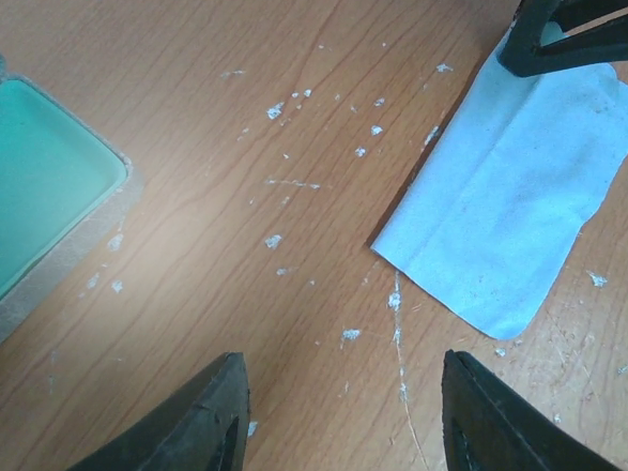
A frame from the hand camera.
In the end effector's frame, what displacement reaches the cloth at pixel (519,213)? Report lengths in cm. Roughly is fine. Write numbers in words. Seven centimetres to the right, zero centimetres up and nine centimetres forward.
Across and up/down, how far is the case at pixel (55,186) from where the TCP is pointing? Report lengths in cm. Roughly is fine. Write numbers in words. Eleven centimetres to the left and two centimetres up.
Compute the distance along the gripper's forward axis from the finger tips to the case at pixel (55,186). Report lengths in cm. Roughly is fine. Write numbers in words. Eight centimetres.
